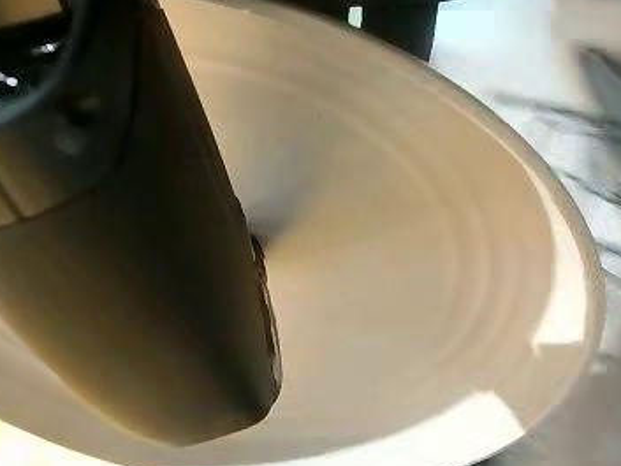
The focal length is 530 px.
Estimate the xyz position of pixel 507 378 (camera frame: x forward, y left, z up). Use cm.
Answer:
(15.8, -5.6, -4.2)

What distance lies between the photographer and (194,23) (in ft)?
0.274

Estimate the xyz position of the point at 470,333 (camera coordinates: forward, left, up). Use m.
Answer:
(0.158, -0.046, -0.029)

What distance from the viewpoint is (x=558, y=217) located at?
0.111 metres

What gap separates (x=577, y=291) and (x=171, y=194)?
99mm

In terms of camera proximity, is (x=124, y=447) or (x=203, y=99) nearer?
(x=203, y=99)

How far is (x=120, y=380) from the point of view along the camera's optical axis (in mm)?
77

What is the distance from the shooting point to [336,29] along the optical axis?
0.249ft

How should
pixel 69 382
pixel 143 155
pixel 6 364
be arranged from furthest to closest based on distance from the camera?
pixel 6 364, pixel 69 382, pixel 143 155

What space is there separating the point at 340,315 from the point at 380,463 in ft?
0.213

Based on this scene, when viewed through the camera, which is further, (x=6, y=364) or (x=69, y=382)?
(x=6, y=364)

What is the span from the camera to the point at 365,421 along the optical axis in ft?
0.630

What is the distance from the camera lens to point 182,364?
7.6 cm

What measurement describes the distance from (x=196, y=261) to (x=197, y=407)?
0.030 m

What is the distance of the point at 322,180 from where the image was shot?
0.419ft

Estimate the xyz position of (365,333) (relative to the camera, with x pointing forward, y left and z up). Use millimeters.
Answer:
(172, -17, -32)

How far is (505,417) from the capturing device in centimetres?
16.2

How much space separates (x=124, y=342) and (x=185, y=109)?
32 mm

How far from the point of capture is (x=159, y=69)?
0.187ft

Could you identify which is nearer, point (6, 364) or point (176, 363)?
point (176, 363)

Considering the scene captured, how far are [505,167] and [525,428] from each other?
91mm

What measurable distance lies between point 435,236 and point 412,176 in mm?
24

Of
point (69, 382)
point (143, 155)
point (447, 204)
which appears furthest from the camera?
point (447, 204)
